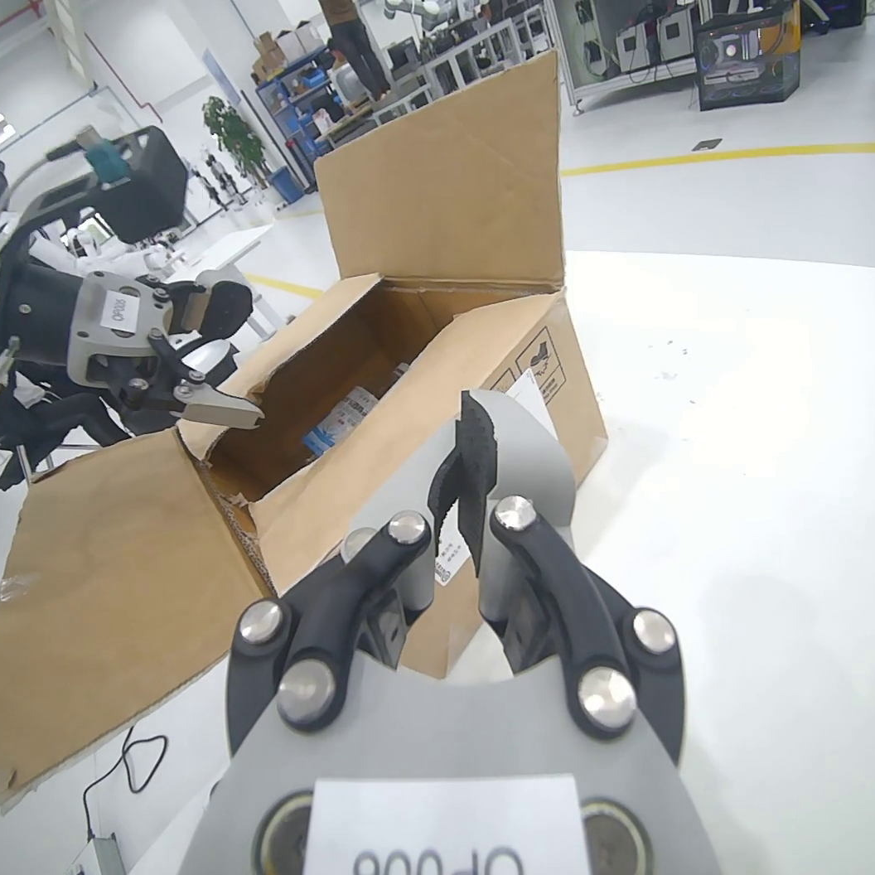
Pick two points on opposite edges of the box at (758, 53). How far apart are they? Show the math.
Real size ≈ 51.0 cm
Opposite edges: (696, 61), (800, 48)
Size in the image = √((800 - 696)² + (61 - 48)²) = 105 px
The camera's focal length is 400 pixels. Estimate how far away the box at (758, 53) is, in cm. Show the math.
Distance = focal length × real size / size in the image = 400 × 51.0 / 105 = 194.3 cm
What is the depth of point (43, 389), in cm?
191.3
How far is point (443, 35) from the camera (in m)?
3.821
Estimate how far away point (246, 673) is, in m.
0.061
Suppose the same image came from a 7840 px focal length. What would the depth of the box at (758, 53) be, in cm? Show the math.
Distance = focal length × real size / size in the image = 7840 × 51.0 / 105 = 3808.0 cm
